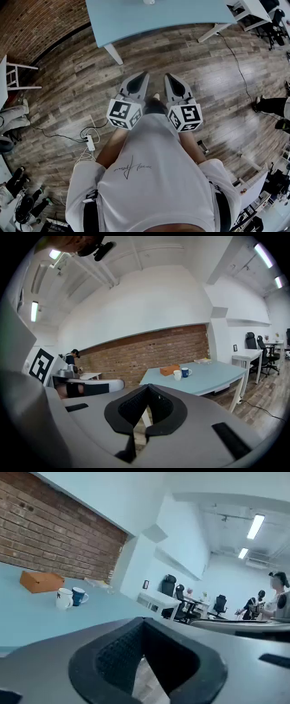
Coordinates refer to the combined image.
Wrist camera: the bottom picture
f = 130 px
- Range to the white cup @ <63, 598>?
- about 22.3 inches
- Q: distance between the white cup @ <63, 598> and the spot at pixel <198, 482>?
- about 68.0 inches
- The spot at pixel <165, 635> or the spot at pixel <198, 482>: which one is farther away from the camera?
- the spot at pixel <198, 482>
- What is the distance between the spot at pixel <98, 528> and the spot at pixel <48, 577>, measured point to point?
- about 28.5 inches
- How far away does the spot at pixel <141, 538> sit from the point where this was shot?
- about 57.5 inches
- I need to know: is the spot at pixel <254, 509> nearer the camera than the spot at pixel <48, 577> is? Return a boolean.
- false
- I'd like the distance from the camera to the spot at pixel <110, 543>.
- about 53.5 inches
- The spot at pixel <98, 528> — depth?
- about 45.6 inches
